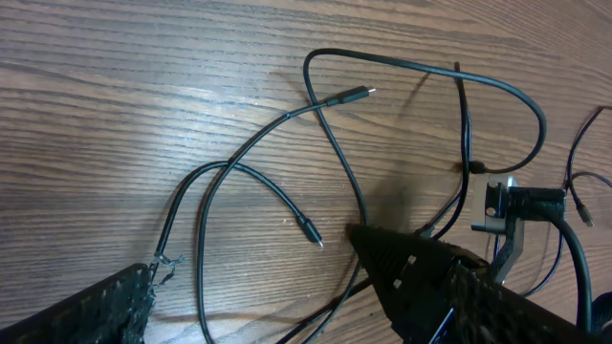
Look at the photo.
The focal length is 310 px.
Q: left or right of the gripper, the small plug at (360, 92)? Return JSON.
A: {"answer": "right"}
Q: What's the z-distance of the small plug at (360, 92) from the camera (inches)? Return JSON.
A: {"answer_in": 10.7}
